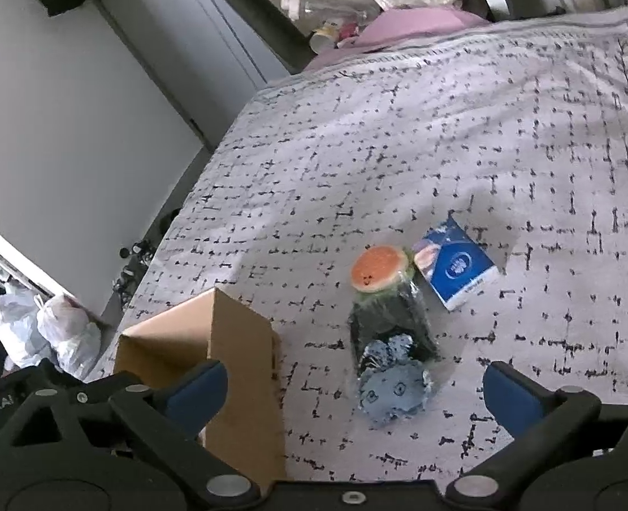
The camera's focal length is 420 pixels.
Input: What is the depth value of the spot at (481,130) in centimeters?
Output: 43.7 centimetres
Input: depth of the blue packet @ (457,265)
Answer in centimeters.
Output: 33.2 centimetres
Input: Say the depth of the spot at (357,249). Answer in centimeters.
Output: 43.5 centimetres
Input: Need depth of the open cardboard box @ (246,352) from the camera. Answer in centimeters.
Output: 36.0 centimetres
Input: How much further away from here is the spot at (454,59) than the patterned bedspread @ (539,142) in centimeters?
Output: 17.7 centimetres
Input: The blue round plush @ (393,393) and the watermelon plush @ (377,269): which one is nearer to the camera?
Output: the blue round plush
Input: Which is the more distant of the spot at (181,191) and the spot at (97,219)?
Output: the spot at (181,191)
